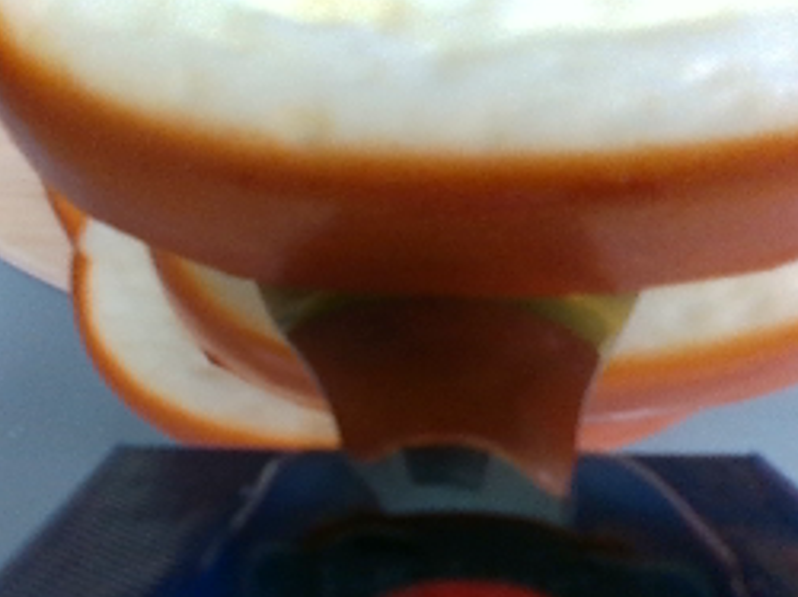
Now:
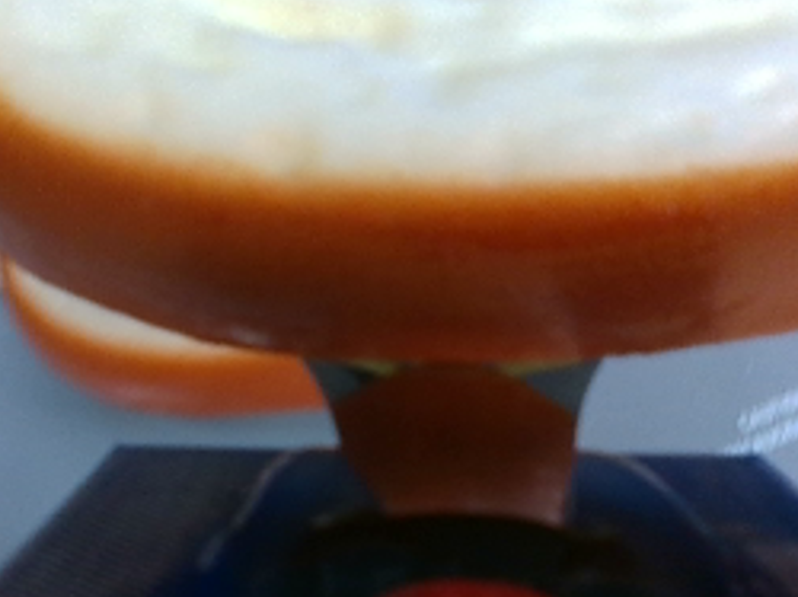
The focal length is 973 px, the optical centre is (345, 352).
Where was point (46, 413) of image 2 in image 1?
[128, 432]
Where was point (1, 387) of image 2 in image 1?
[77, 399]
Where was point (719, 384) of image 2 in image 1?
out of view
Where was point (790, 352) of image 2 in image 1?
out of view
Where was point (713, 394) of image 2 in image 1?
out of view
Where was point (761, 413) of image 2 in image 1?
out of view
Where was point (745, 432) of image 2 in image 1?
out of view
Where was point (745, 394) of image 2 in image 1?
out of view
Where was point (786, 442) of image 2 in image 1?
out of view
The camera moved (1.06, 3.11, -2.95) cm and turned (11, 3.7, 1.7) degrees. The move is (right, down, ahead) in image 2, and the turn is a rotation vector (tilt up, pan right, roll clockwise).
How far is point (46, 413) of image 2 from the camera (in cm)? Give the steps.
In image 1: (128, 432)
Lens distortion: small
Corrected for the turn = (128, 432) rotated by (-11, -3.7, -1.7) degrees = (57, 636)
Shift in y = 636 - 413 = 223 px
Pixels from centre = 636 - 352 = 284 px
Depth = (focal length * move down - pixels from centre * move ahead) / shift = (973 * 3.11 - 284 * (-2.95)) / 223 = (3026.03 - (-837.8)) / 223 = 3863.83 / 223 = 17.3 cm
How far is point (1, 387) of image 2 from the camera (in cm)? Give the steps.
In image 1: (77, 399)
Lens distortion: small
Corrected for the turn = (77, 399) rotated by (-11, -3.7, -1.7) degrees = (3, 603)
Shift in y = 603 - 387 = 216 px
Pixels from centre = 603 - 352 = 251 px
Depth = (focal length * move down - pixels from centre * move ahead) / shift = (973 * 3.11 - 251 * (-2.95)) / 216 = (3026.03 - (-740.45)) / 216 = 3766.48 / 216 = 17.4 cm
